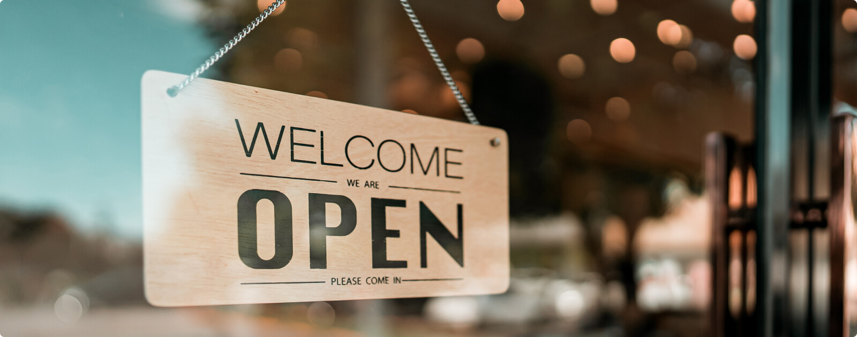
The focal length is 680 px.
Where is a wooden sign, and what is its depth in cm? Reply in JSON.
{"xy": [315, 199], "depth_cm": 50.8}
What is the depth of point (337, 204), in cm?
51.8
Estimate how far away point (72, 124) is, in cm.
51.3
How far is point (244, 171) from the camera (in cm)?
48.5
